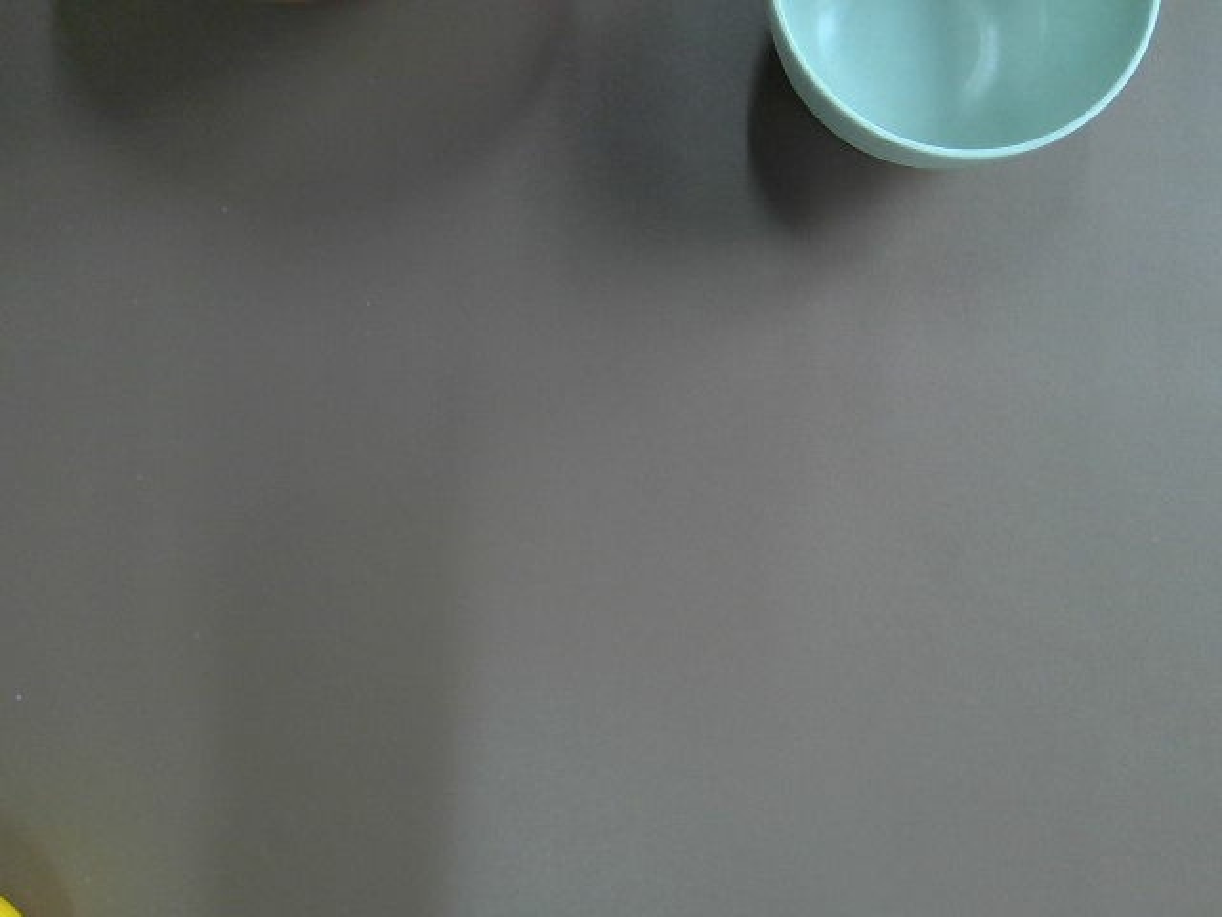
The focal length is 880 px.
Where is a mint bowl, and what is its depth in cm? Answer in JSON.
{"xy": [965, 65], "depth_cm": 33.9}
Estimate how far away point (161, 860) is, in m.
0.33
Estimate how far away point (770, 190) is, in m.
0.34
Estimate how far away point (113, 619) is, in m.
0.34
